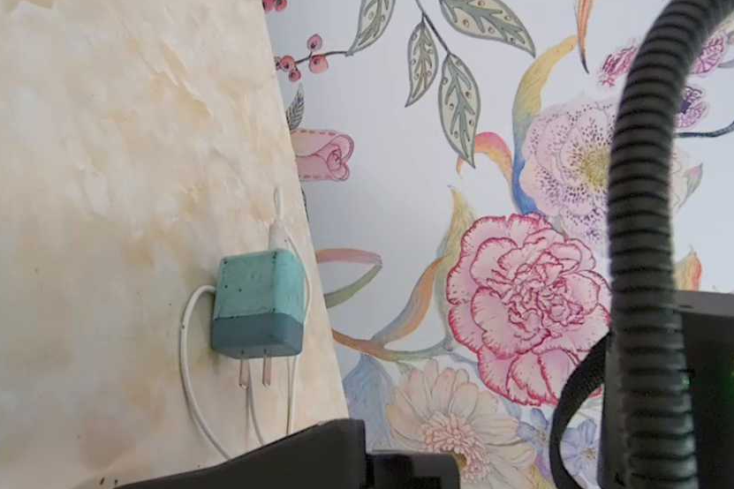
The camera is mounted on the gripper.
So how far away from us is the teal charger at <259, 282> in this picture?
Close to 0.291 metres.

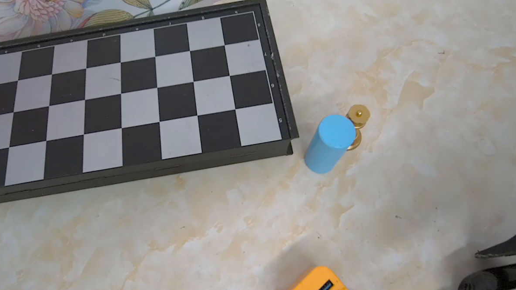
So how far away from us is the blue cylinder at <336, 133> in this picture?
Close to 0.234 metres.

